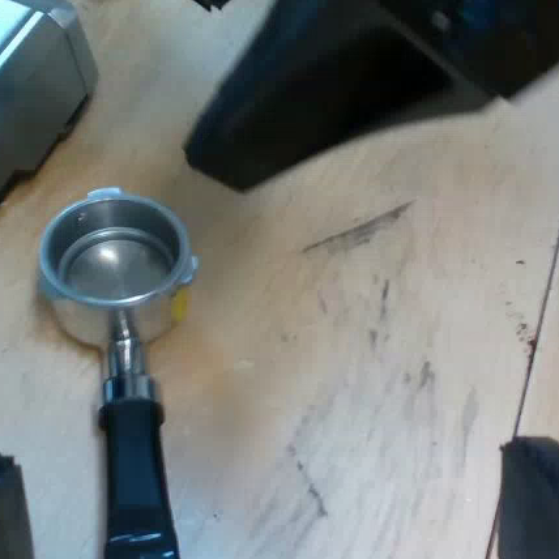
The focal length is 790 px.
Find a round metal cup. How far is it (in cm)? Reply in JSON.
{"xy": [116, 259], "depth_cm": 34.6}
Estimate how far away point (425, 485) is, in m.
0.327
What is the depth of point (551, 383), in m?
0.361
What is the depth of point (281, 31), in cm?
16.7
